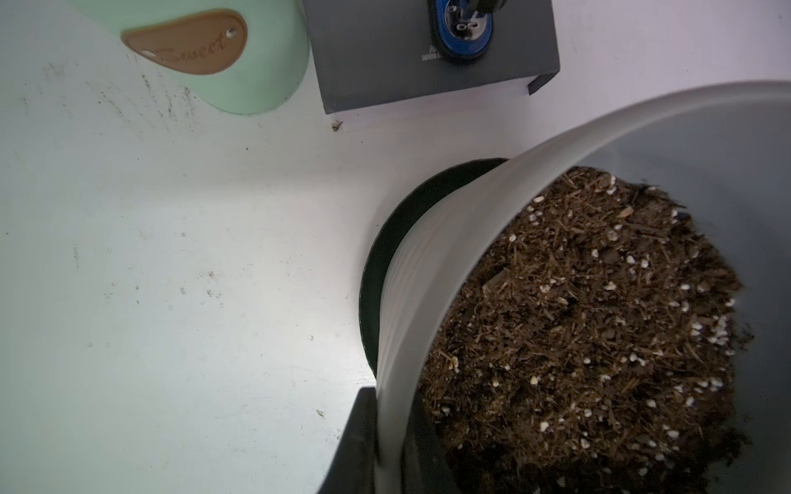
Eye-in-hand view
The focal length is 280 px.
Give me the range from the camera to the soil located at column 578, row 379. Give it in millimeters. Answer in a sentence. The camera is separated from the soil located at column 578, row 379 by 146 mm.
Should the TCP slide left or right to align with the soil located at column 578, row 379? Answer in a sentence. To reach the soil located at column 578, row 379, the hand has to go right.
